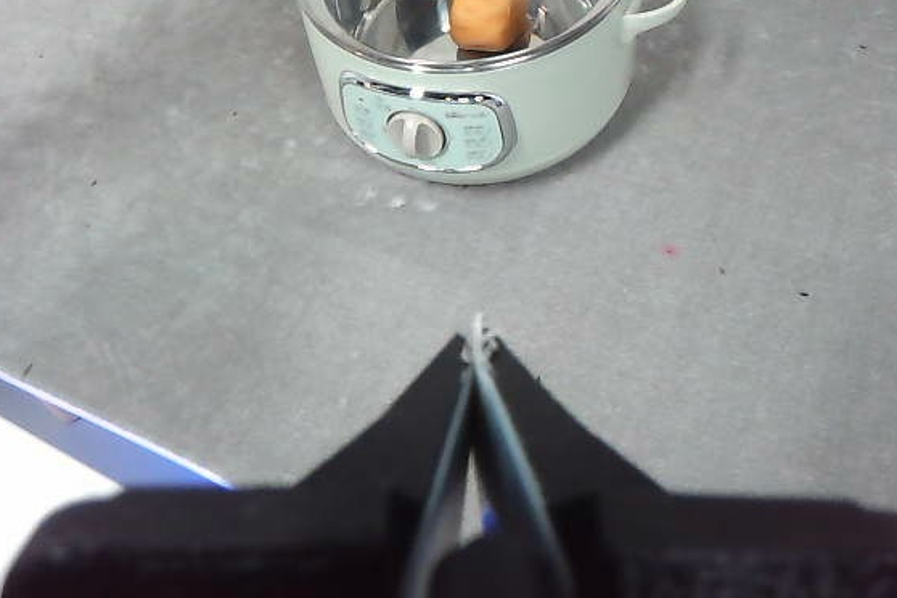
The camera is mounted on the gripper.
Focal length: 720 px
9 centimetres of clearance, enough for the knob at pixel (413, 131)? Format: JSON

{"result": true}

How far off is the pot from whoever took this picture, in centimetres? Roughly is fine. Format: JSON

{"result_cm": 45}

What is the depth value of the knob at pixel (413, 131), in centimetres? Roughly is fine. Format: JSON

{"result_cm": 46}

